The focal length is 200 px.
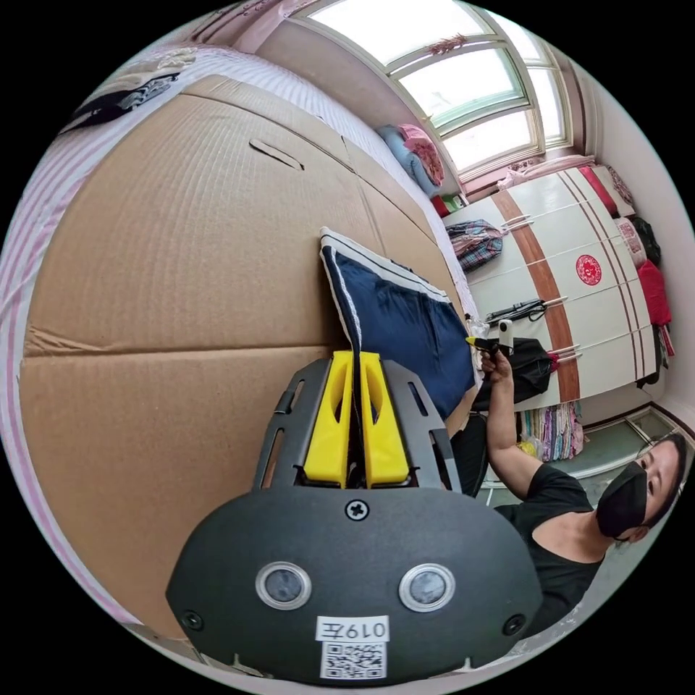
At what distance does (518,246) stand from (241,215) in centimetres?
356.5

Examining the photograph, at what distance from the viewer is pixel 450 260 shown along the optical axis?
4.958ft

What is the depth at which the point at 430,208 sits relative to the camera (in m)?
1.779

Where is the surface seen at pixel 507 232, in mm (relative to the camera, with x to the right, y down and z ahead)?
(2416, -1857, 2234)

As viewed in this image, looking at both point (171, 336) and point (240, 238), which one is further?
point (240, 238)

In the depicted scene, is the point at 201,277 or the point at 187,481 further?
the point at 201,277

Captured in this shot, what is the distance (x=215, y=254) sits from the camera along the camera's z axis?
0.657ft

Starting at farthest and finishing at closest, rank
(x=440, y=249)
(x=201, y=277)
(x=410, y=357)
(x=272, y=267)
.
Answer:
(x=440, y=249) > (x=410, y=357) > (x=272, y=267) > (x=201, y=277)

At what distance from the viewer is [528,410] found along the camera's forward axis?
91.51 inches

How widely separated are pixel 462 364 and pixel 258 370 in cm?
74.1

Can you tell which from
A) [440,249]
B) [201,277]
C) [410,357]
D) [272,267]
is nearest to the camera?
[201,277]

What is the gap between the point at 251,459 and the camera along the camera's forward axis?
0.621 feet

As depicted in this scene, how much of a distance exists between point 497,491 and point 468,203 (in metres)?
4.770

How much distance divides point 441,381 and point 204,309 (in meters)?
0.566

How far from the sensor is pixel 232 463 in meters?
0.173

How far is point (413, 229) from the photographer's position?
885 mm

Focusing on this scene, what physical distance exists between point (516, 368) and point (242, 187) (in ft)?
10.207

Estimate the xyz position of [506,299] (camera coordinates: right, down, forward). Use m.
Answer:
(2.277, -0.784, 2.407)

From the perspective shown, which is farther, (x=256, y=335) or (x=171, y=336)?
(x=256, y=335)

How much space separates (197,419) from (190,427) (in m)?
0.011

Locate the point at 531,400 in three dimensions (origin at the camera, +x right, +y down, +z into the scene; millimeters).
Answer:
(2620, 689, 2202)

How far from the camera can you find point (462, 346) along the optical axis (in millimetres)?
797

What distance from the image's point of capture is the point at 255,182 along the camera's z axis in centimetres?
25.7
